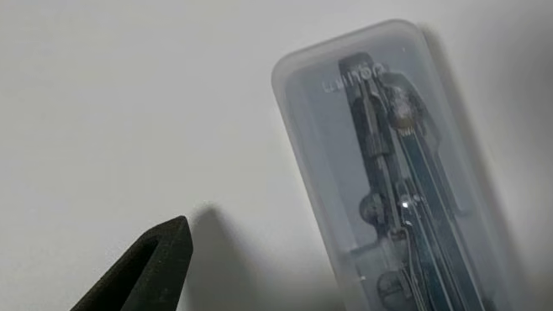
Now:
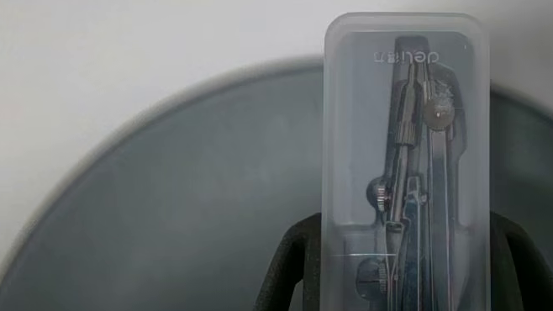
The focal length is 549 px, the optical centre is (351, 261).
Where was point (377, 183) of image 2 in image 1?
moved
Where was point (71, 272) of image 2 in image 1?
out of view
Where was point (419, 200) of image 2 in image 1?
moved
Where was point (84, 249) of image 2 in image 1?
out of view
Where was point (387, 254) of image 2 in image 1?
moved
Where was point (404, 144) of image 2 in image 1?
moved
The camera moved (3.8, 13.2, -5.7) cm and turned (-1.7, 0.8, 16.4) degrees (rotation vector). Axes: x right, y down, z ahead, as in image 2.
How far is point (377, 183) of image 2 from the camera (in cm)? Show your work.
Match in image 1: it moved, so can't triangulate
Estimated depth ~ 13.0 cm
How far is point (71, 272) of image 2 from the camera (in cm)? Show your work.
Match in image 1: out of view, so can't triangulate
Estimated depth ~ 17.0 cm
